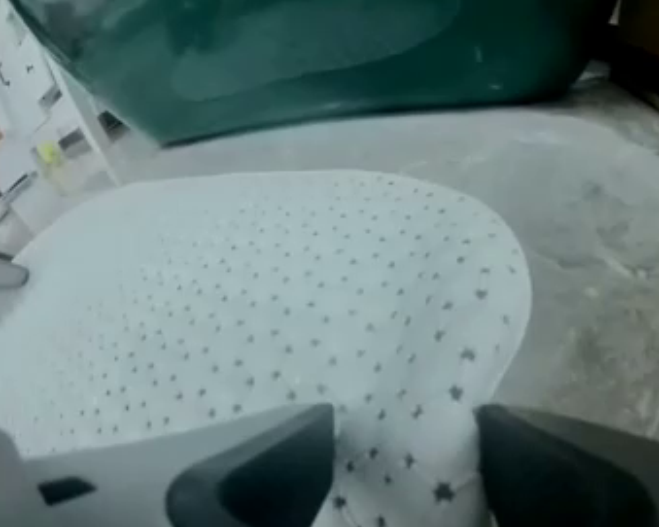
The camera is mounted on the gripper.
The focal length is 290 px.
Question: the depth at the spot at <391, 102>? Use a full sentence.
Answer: The distance between the lens and the spot at <391, 102> is 12.6 in.

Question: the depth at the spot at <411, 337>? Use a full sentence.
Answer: The distance between the lens and the spot at <411, 337> is 4.4 in.

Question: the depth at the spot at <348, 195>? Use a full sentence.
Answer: The distance between the lens and the spot at <348, 195> is 8.8 in.

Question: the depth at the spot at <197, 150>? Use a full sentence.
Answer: The distance between the lens and the spot at <197, 150> is 17.4 in.

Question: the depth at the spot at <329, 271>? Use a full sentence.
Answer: The distance between the lens and the spot at <329, 271> is 6.8 in.

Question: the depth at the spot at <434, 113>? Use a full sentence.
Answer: The distance between the lens and the spot at <434, 113> is 12.3 in.

